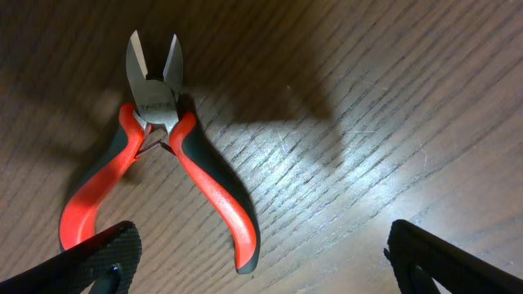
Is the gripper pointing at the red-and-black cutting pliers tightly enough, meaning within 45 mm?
No

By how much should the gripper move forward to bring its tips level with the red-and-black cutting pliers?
The red-and-black cutting pliers: 14 mm.

